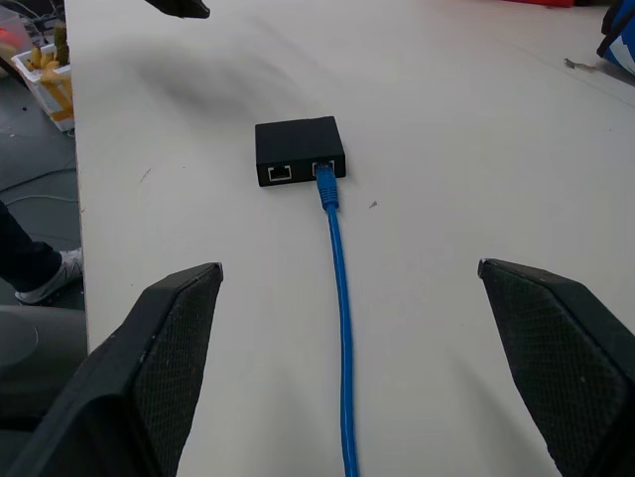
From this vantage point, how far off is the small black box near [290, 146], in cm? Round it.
Approx. 25 centimeters

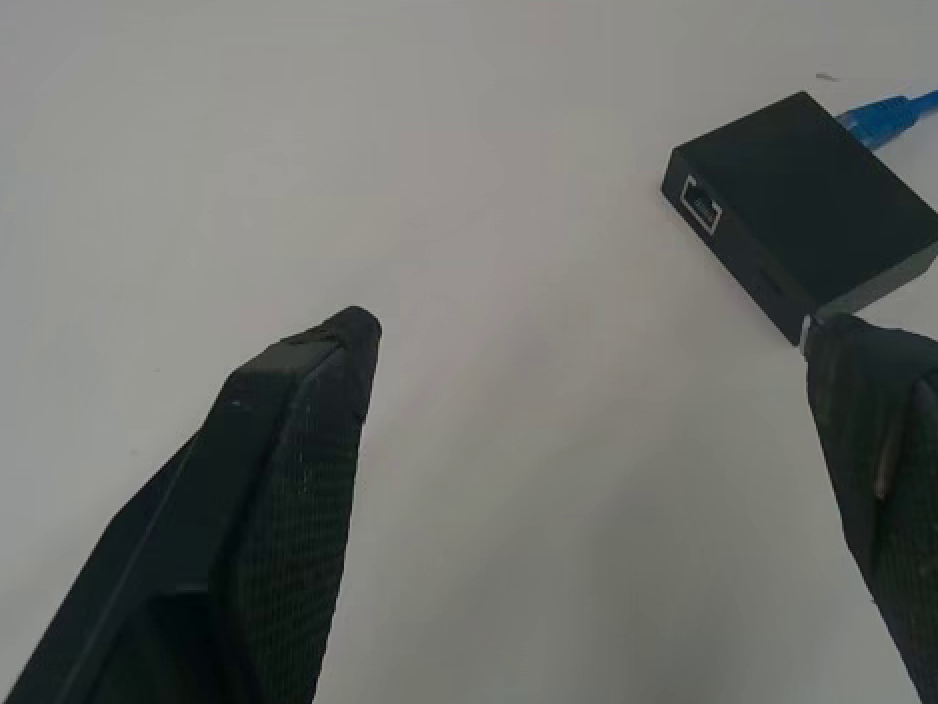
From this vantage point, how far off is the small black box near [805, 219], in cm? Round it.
Approx. 19 centimeters

